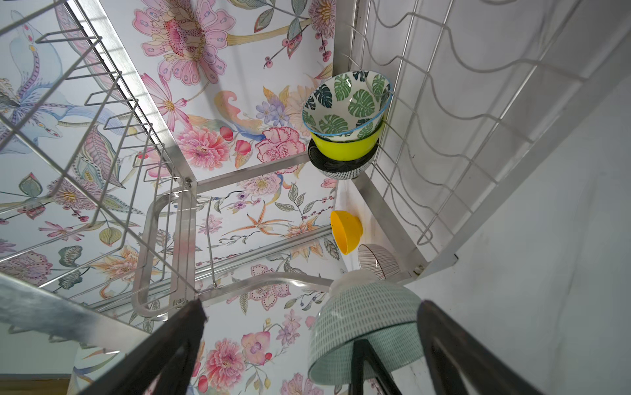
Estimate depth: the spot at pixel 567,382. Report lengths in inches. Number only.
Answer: 7.9
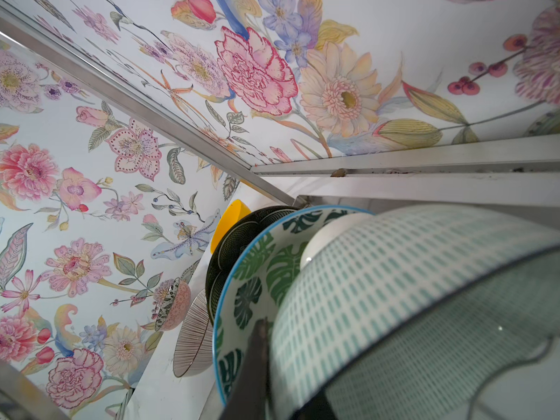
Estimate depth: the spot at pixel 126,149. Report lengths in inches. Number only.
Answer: 25.9
